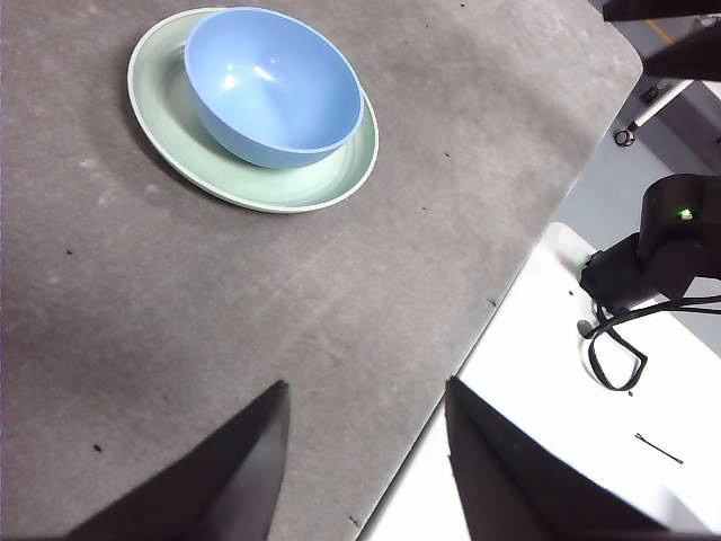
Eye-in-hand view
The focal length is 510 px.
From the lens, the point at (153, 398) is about 12.1 in away.
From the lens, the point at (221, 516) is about 3.2 in away.
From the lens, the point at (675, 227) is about 15.6 in away.
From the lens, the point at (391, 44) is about 22.1 in away.
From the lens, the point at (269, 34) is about 16.6 in away.
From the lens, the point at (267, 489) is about 4.1 in away.
